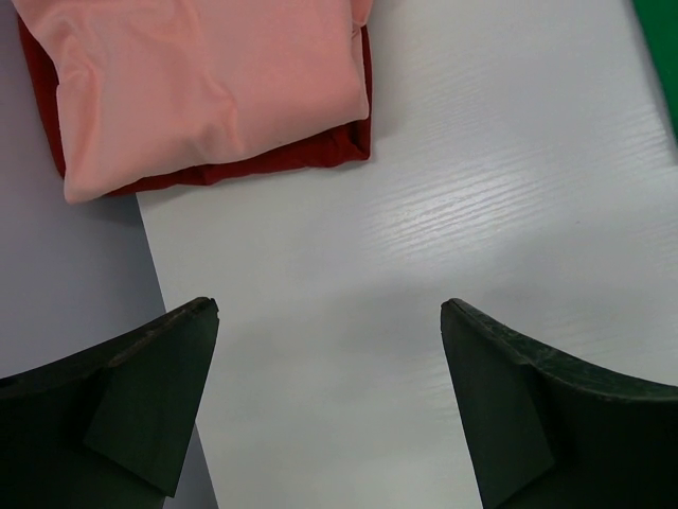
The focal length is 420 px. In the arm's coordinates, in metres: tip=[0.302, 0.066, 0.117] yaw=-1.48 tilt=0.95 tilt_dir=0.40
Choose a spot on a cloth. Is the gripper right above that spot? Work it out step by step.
Cloth: pixel (173, 85)
Where the gripper would land: (403, 287)
Gap right in the image ≈ -0.119 m
Gap up in the image ≈ 0.118 m
Image right, in the arm's axes = (cos(yaw), sin(yaw)) = (cos(-1.48), sin(-1.48)) = (0.091, -0.996)
Image up, in the arm's axes = (-sin(yaw), cos(yaw)) = (0.996, 0.091)
Move = gap right · image right + gap up · image up = -0.119 · (0.091, -0.996) + 0.118 · (0.996, 0.091) = (0.107, 0.129) m
New position = tip + move = (0.302, 0.066) + (0.107, 0.129) = (0.409, 0.195) m
Distance to move = √(0.107² + 0.129²) = 0.168 m
Lined up (within 0.02 m)? 0.168 ≥ 0.02, so no
